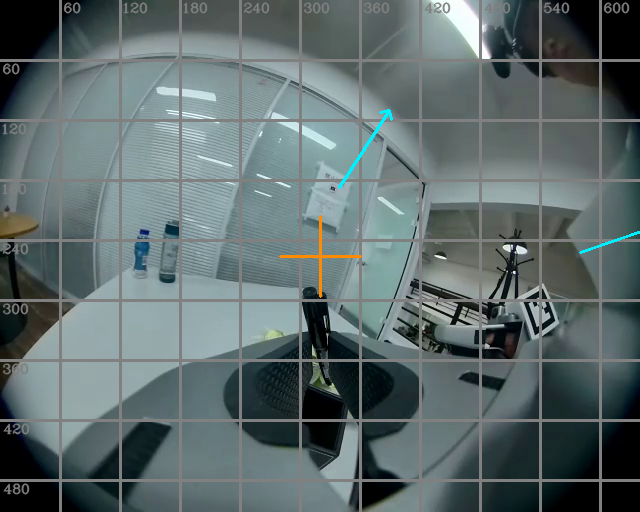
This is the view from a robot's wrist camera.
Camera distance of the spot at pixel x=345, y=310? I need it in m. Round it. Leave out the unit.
2.5
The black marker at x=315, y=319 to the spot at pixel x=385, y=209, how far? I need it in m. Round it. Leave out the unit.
2.4
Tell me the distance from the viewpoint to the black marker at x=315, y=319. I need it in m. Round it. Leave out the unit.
0.1
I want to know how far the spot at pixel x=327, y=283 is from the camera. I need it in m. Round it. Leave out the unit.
1.3
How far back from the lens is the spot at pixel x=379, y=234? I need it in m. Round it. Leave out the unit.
2.2
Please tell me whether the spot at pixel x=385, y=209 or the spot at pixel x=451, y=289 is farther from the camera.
spot at pixel x=451, y=289
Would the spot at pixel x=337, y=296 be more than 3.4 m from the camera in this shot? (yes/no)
no
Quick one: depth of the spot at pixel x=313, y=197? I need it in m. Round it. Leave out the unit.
1.1
